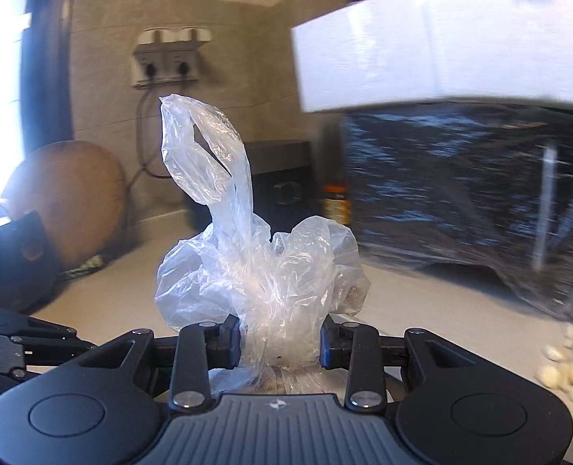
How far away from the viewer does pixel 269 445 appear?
0.044 m

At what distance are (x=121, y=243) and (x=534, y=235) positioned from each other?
836 mm

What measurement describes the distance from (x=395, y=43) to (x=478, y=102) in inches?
5.39

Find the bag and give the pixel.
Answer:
(259, 273)

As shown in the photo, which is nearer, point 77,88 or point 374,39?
point 374,39

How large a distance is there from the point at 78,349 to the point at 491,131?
44.5cm

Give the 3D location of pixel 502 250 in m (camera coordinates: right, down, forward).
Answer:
(0.274, 0.021, 0.308)

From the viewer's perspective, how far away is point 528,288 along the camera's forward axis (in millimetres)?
287

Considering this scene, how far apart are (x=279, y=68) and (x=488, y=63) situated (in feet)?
2.099

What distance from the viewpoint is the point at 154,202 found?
2.594 feet

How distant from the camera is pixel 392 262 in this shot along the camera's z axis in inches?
18.66

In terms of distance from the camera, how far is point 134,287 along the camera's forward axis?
0.523 meters

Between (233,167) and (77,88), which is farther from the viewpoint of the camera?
(77,88)

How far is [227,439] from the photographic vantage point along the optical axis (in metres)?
0.045

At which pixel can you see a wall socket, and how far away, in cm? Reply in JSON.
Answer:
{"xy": [168, 61], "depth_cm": 70.2}

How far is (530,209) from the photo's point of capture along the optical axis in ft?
0.856

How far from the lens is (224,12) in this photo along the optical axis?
763 millimetres

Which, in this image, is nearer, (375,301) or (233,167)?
(233,167)

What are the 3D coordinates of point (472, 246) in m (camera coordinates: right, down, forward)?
(0.249, 0.018, 0.347)
